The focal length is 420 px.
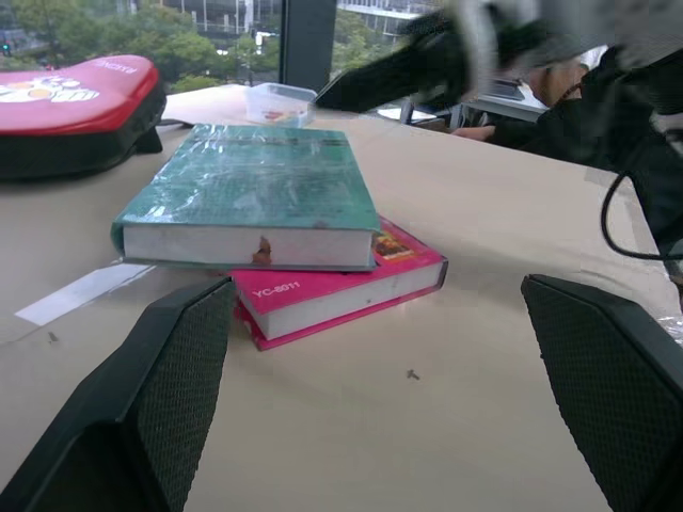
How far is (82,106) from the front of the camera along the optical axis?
387mm

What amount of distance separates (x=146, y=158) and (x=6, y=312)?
0.953 ft

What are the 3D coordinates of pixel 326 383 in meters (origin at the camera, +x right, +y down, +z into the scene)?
(-0.009, 0.068, 0.230)

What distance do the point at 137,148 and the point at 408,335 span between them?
40.4 cm

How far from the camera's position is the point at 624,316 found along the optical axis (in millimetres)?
71

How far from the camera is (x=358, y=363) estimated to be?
9.73 inches

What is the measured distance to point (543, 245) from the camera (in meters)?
0.41

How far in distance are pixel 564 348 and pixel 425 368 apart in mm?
171

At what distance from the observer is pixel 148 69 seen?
17.84 inches

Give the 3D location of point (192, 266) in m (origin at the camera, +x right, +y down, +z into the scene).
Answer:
(-0.090, 0.004, 0.253)

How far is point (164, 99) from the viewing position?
47.8 cm

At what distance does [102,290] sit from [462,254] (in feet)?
0.93

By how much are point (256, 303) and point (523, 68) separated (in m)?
0.21

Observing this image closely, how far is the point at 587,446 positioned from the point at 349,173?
0.29 m

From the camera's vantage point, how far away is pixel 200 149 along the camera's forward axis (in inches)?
14.61

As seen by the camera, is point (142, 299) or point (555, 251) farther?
point (555, 251)

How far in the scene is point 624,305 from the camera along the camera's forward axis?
0.242 ft

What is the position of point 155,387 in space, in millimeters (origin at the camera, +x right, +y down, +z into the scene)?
(-28, 19, 61)

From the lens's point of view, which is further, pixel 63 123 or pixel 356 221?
pixel 63 123

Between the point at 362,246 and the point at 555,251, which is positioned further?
the point at 555,251

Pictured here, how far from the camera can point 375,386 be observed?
9.16 inches
